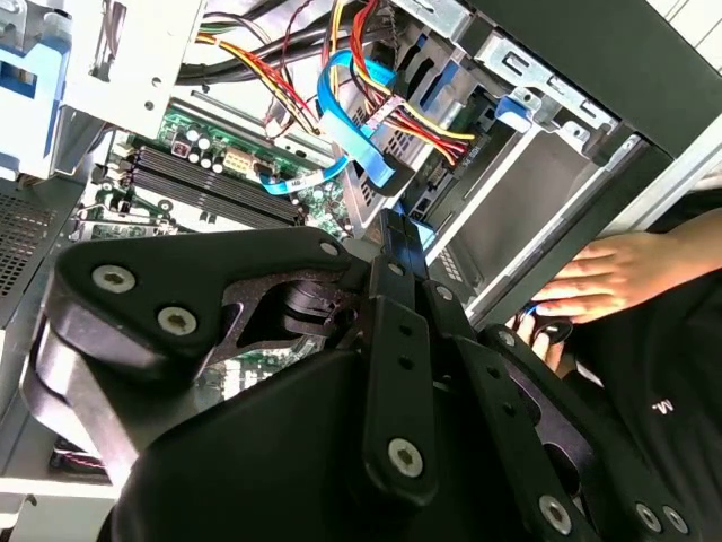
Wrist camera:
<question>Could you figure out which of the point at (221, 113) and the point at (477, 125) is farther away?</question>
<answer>The point at (221, 113).</answer>
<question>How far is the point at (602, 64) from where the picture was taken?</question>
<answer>Around 18.0 cm.</answer>
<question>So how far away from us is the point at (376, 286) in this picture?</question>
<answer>Around 11.6 cm.</answer>
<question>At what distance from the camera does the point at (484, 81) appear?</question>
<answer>Around 20.4 cm.</answer>
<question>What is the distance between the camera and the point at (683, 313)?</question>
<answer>Around 63.2 cm.</answer>
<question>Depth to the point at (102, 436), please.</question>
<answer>Around 6.8 cm.</answer>
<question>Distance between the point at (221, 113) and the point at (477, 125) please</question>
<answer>Around 20.1 cm.</answer>
